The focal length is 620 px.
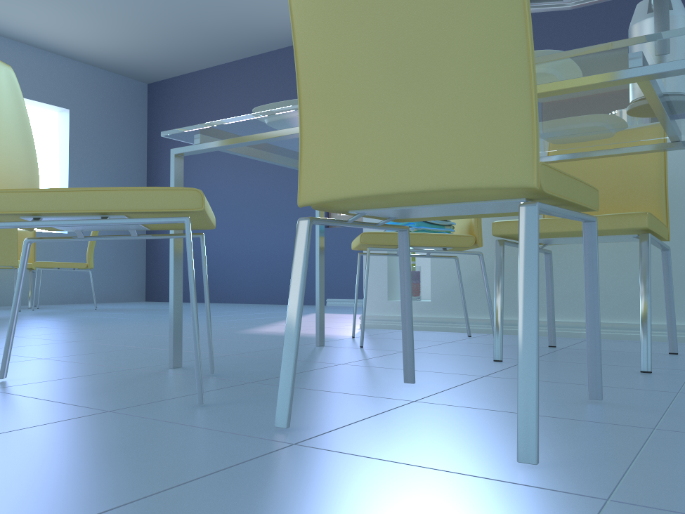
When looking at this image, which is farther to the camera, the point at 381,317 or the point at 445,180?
the point at 381,317

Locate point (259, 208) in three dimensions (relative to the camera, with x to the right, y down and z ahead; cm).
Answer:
(-82, -48, 617)

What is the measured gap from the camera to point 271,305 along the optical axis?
5.89 m

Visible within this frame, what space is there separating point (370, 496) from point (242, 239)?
578 cm

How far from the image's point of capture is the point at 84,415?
1006 mm

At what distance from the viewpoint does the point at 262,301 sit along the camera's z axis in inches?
241

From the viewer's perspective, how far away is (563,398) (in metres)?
1.14

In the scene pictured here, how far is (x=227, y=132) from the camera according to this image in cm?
151

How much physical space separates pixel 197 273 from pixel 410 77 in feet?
19.8

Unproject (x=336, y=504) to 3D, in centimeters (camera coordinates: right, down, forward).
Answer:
(-1, 24, 60)

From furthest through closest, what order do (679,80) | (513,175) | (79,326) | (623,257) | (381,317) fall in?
1. (79,326)
2. (381,317)
3. (623,257)
4. (679,80)
5. (513,175)

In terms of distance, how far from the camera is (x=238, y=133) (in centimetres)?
152

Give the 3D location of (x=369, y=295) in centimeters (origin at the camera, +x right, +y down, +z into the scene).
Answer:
(12, 18, 290)

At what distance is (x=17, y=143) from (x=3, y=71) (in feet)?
0.54

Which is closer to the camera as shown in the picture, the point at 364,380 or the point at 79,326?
the point at 364,380

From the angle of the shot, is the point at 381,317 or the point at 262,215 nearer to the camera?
the point at 381,317

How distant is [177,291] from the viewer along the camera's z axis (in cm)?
157

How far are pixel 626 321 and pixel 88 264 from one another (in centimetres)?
408

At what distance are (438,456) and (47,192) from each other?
30.2 inches

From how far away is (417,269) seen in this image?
2.79 meters

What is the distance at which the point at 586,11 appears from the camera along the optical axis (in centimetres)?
453

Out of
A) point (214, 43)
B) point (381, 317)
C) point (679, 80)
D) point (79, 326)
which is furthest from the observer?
point (214, 43)

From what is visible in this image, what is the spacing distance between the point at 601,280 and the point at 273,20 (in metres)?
4.08
